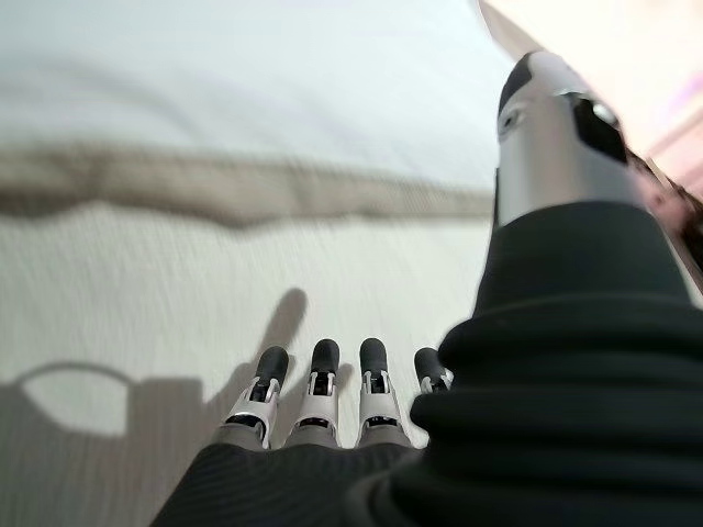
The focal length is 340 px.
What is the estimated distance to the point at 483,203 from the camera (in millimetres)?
316

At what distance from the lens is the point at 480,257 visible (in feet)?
0.960

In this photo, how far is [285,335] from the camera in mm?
226

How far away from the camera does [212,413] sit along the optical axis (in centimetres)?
21.5

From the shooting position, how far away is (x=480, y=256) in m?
0.293

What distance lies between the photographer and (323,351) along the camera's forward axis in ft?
0.510
